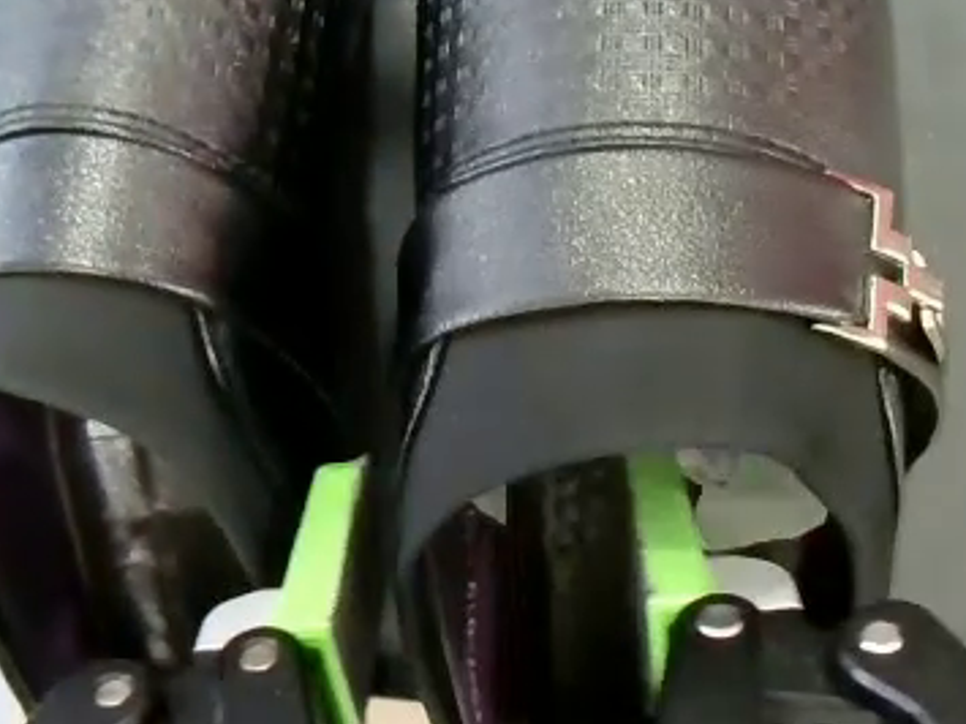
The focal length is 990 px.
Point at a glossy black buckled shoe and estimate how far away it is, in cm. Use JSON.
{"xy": [662, 156], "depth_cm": 12.4}
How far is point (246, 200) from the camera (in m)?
0.15
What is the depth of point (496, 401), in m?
0.12
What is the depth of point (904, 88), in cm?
19.8
